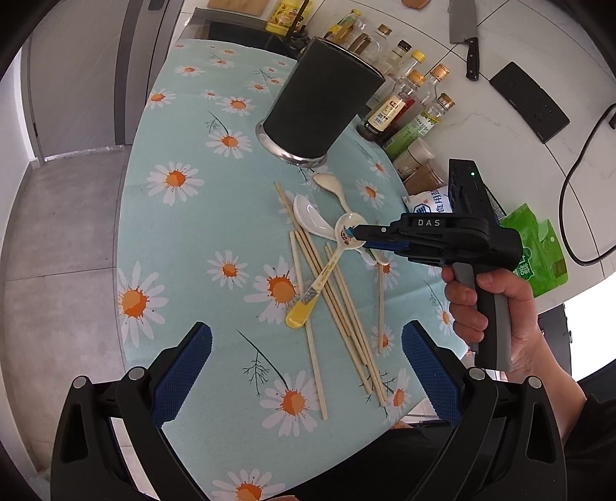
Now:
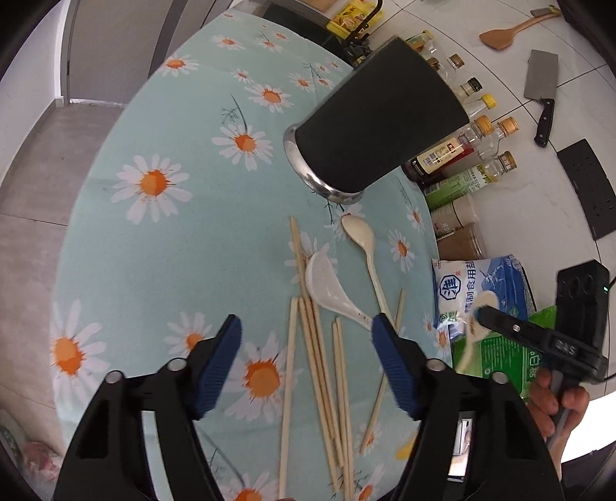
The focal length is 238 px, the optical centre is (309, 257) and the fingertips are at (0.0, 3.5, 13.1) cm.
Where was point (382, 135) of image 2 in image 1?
[321, 111]
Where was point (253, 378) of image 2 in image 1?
[275, 289]
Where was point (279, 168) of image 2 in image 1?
[259, 153]
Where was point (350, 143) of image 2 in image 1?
[303, 122]
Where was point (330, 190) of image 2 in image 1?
[300, 160]
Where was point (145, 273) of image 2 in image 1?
[185, 233]
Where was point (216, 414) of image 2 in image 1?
[252, 321]
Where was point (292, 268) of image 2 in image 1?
[284, 214]
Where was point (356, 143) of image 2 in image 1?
[306, 121]
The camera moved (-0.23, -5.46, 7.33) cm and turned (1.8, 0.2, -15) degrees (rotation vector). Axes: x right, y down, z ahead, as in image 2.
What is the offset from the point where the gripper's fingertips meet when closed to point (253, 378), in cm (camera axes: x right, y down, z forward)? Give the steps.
Match in image 1: (275, 289)
Lens distortion: too large to triangulate
Depth by eye ≈ 14.4 cm
Right of the camera ≈ -3.8 cm
Down from the camera ≈ 8.2 cm
From the fingertips = (right, down, depth) − fingertips = (-3.8, 8.2, 14.4) − (0.0, 3.5, 13.1) = (-3.8, 4.7, 1.3) cm
Between the fingers? no
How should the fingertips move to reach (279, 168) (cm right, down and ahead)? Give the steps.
Match in image 1: (259, 153)
Lens distortion: too large to triangulate
Depth by eye ≈ 21.8 cm
Right of the camera ≈ -2.9 cm
Down from the camera ≈ -8.6 cm
From the fingertips = (right, down, depth) − fingertips = (-2.9, -8.6, 21.8) − (0.0, 3.5, 13.1) = (-2.9, -12.1, 8.7) cm
Between the fingers? no
